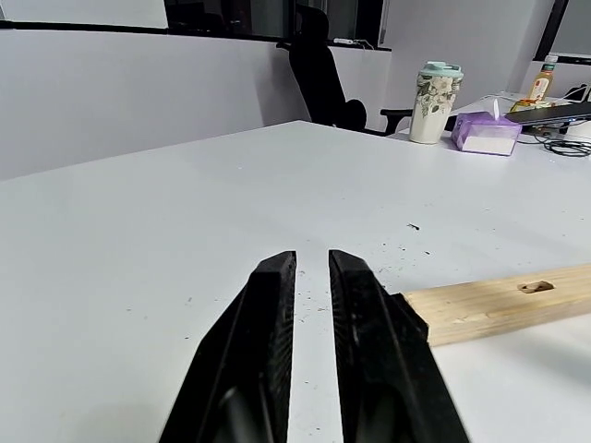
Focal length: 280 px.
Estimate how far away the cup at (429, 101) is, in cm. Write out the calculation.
Physical size ≈ 7.4 cm
Endpoints: (415, 98), (451, 107)
Size in the image = sqrt((451 - 415)^2 + (107 - 98)^2) = 37 px
Depth = focal length * physical size / size in the image = 280 * 7.4 / 37 = 56.0 cm
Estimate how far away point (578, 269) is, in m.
0.236
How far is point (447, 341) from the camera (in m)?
0.187
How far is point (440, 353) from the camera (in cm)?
18.2
